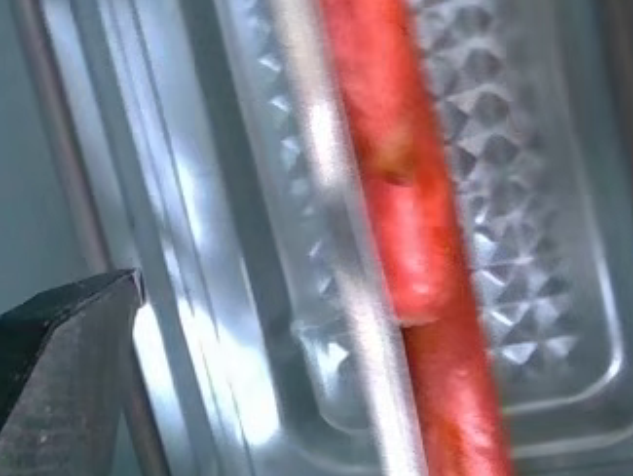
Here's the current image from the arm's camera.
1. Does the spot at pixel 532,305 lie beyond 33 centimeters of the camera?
nope
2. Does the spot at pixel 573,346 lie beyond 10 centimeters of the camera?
yep
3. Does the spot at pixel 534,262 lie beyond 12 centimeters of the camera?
yep
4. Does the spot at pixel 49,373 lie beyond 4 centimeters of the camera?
yep
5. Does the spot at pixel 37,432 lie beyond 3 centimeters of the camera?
yep
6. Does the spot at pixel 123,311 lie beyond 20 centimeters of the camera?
nope
